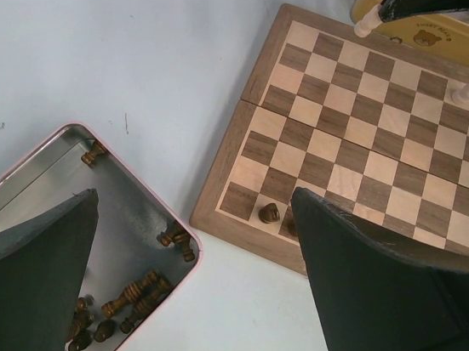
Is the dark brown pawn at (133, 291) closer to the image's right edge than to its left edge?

No.

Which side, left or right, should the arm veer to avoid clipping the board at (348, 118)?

Left.

